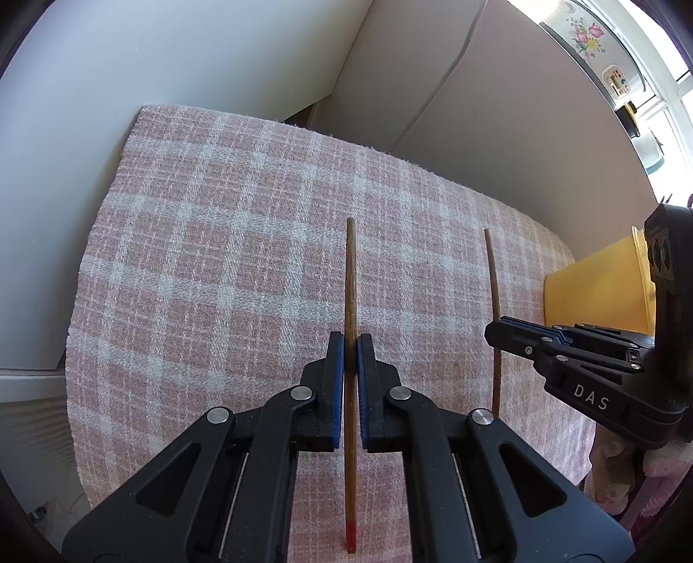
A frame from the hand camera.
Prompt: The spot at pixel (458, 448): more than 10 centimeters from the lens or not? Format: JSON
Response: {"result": false}

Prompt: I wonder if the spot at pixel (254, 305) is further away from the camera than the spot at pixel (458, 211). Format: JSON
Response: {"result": false}

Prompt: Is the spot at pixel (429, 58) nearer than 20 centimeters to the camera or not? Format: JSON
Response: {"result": false}

